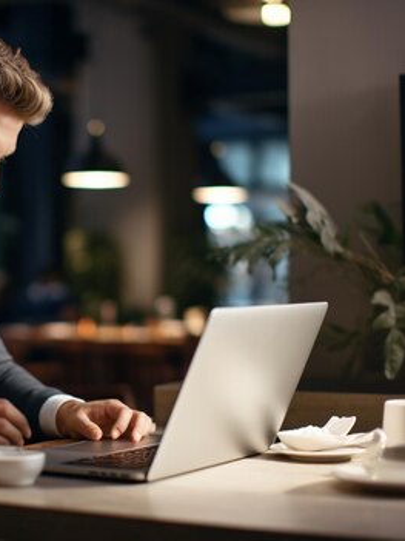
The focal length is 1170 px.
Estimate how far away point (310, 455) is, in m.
2.294
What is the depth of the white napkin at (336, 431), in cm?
232.4
